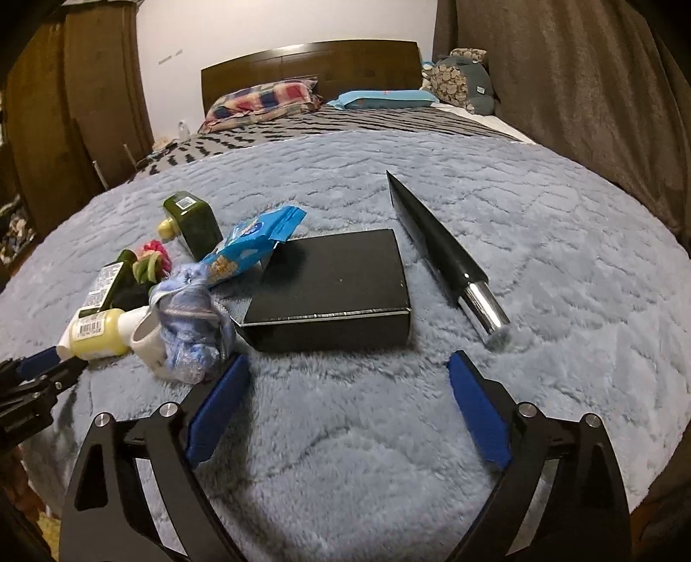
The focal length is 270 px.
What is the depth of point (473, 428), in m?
0.077
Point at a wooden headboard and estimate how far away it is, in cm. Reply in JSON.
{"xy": [349, 65], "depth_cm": 126.2}
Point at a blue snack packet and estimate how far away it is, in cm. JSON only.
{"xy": [255, 238], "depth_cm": 13.5}
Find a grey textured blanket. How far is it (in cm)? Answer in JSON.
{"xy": [344, 457], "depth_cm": 8.3}
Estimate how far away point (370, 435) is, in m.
0.089
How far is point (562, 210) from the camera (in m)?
0.233
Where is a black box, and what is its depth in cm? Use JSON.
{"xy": [337, 291], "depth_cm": 11.4}
